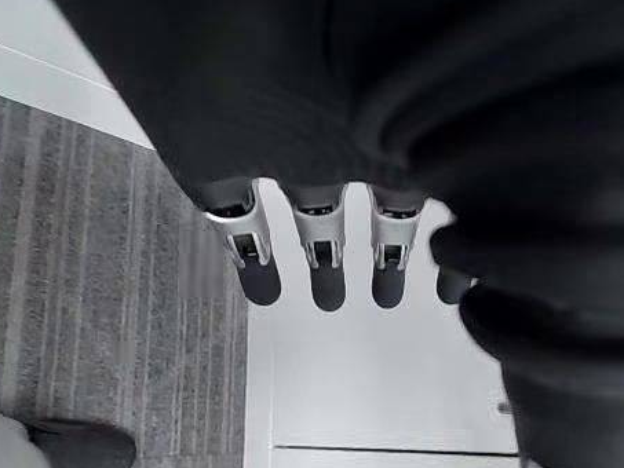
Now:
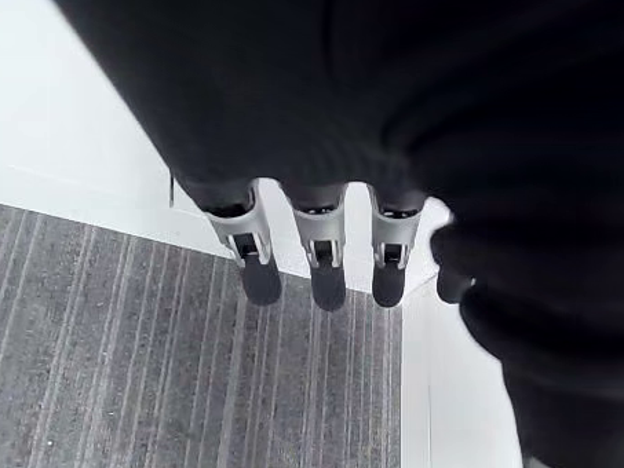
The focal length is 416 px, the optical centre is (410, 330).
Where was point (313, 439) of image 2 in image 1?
[137, 330]
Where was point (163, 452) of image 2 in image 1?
out of view
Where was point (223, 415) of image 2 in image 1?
[10, 295]
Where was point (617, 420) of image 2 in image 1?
on the gripper
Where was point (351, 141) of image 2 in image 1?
on the gripper
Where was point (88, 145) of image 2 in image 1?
out of view
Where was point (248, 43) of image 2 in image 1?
on the gripper
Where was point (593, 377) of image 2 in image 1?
on the gripper
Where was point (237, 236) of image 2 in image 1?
on the gripper
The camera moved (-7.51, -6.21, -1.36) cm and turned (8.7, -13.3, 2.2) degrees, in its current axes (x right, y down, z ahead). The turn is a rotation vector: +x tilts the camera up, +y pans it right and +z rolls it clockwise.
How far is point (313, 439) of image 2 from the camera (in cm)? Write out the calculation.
In image 1: (137, 330)
Lens distortion: small
With the camera's turn undone = (137, 330) rotated by (-8.7, 13.3, -2.2) degrees = (258, 398)
Disparity in x = 258 − 313 = -55 px
Pixels from centre = 258 − 410 = -152 px
Depth = (focal length × move right − pixels from centre × move ahead) ÷ disparity = (416 × (-7.51) − (-152) × (-1.36)) ÷ (-55) = (-3124.16 − 206.72) ÷ (-55) = -3330.88 ÷ (-55) = 60.6 cm
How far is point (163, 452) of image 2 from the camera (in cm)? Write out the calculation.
In image 1: out of view, so can't triangulate
Depth by eye ≈ 53.9 cm
